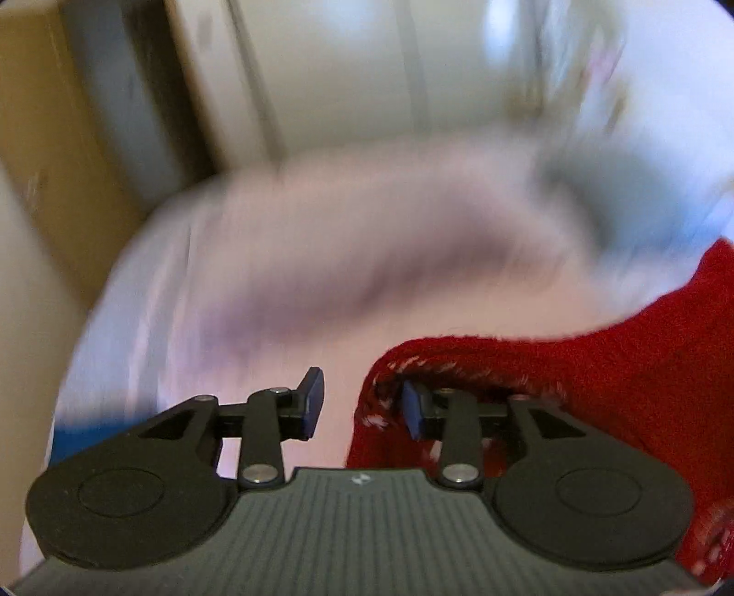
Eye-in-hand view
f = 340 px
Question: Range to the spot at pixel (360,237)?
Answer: Approximately 25.4 inches.

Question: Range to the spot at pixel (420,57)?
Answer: Approximately 60.7 inches.

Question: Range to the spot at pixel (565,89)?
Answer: Approximately 56.0 inches.

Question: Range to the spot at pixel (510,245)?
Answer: Approximately 24.0 inches.

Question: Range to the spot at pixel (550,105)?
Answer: Approximately 51.5 inches.

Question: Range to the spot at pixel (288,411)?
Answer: Approximately 3.8 inches.

